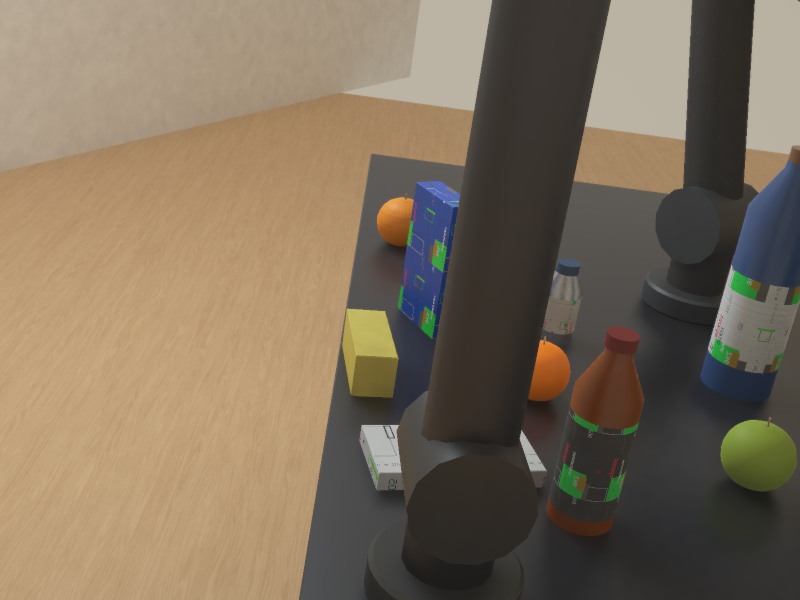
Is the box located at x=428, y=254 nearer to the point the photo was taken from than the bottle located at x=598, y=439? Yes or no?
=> no
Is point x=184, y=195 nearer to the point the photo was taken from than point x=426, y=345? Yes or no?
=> no
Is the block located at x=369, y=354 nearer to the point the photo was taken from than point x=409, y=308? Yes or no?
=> yes
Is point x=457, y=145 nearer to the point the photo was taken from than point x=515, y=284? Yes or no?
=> no
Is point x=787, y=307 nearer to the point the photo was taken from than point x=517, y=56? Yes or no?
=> no
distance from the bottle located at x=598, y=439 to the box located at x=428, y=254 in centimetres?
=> It's about 45 cm.
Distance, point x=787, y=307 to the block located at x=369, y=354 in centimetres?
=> About 51 cm.
